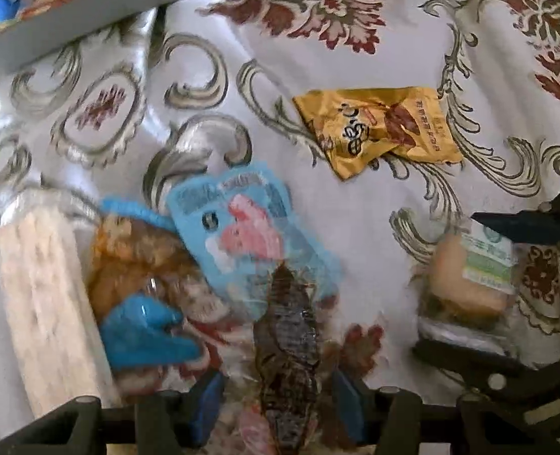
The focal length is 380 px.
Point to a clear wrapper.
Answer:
[287, 339]

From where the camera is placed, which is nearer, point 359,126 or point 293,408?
point 293,408

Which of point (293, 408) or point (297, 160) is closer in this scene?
point (293, 408)

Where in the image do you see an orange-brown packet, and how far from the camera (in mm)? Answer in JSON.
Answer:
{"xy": [134, 258], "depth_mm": 181}

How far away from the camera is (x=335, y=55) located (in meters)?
0.240

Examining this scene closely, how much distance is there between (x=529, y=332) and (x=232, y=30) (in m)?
0.262

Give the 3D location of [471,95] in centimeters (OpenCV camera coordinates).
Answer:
(14.6, -10.8, 25.3)

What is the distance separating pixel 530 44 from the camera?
23.4cm

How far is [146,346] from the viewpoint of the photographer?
16.4cm

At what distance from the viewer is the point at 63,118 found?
0.201 metres

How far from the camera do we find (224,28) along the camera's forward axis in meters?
0.230

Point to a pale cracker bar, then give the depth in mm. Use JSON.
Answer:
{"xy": [47, 299], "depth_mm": 140}

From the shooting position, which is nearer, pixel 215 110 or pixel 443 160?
pixel 215 110

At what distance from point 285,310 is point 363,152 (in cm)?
12.1

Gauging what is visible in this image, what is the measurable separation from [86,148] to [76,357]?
0.373 feet

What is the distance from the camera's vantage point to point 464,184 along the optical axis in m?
0.220

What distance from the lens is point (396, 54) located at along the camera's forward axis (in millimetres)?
244

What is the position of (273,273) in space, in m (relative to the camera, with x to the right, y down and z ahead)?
(-0.003, 0.020, 0.163)

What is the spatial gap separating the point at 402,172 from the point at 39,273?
0.675 ft

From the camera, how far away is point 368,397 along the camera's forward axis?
0.329ft
